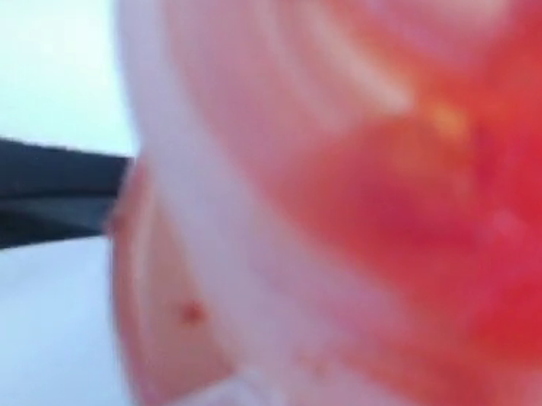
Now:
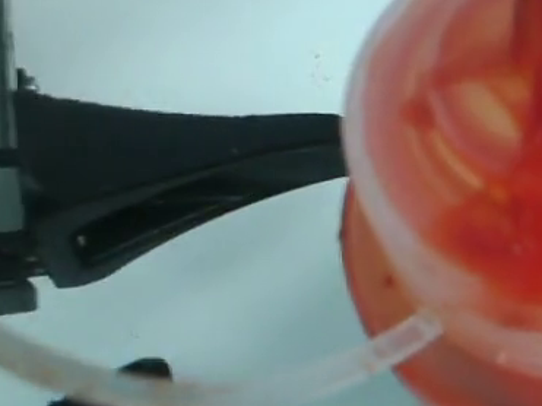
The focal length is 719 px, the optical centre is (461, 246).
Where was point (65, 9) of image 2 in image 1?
out of view
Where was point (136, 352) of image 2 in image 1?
out of view
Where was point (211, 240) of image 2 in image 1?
out of view
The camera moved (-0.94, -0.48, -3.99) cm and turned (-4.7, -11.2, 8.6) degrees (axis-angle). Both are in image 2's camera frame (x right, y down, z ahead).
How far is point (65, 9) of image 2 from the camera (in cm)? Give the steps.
Same point in image 1: out of view, so can't triangulate
Depth ≈ 36.1 cm
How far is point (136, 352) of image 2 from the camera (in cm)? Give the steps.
Same point in image 1: out of view, so can't triangulate
Depth ≈ 26.7 cm
